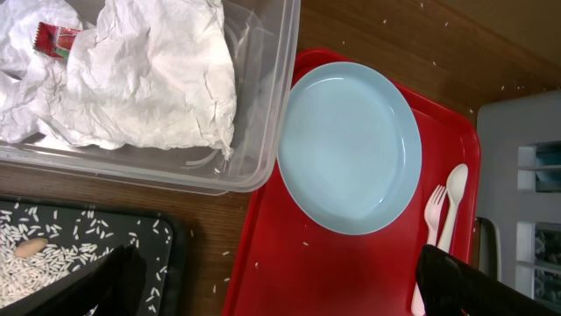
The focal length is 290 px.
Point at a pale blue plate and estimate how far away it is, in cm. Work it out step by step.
Pixel: (349, 149)
Edge pixels: (335, 230), (368, 68)
Size in pixels = sqrt((368 - 335)^2 + (230 - 68)^2) = 165 px
Real size ≈ 18.4 cm
Distance = focal length * real size / size in pixels = 290 * 18.4 / 165 = 32.3 cm
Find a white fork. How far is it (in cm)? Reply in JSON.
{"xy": [433, 207], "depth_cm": 35.3}
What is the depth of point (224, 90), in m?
0.245
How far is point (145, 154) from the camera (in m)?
0.242
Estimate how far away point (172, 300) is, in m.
0.243
